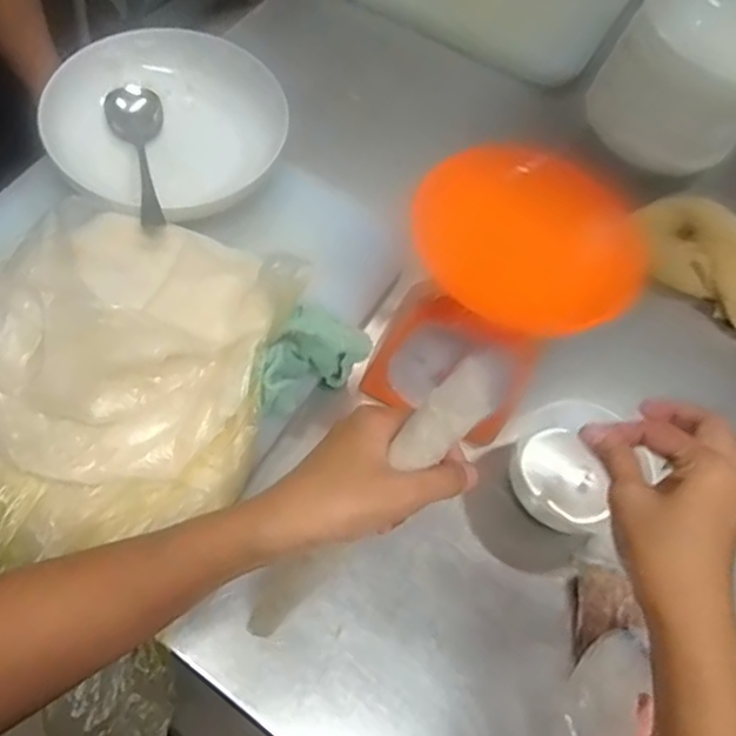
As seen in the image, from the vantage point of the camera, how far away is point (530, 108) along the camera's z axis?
82.9 centimetres

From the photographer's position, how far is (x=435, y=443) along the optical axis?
1.161 feet

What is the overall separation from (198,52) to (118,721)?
23.59 inches

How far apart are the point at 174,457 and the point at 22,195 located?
12.12 inches

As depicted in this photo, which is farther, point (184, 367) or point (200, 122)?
point (200, 122)

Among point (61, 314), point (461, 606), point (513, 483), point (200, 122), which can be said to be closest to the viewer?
point (61, 314)

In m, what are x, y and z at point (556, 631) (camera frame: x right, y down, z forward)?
(0.139, 0.204, 0.539)

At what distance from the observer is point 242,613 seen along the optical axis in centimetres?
48.1

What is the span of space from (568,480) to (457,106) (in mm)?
477

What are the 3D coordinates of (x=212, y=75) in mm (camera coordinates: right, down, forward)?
(-158, -288, 651)

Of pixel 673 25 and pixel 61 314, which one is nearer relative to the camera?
pixel 61 314

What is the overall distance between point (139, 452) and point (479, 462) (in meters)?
0.288

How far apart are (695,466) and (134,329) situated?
0.360 metres

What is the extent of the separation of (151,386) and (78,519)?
0.356 ft

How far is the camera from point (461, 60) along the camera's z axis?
2.770 feet

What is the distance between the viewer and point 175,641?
46.1 cm

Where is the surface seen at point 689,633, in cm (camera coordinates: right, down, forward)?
(15.2, 13.0, 35.5)

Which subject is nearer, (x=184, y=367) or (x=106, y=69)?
(x=184, y=367)

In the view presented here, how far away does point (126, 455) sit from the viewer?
45.4 cm

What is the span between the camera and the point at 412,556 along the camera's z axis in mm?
521

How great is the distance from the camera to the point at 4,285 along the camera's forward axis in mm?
460

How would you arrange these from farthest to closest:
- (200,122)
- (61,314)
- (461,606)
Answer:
(200,122), (461,606), (61,314)

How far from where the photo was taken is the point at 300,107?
29.69 inches
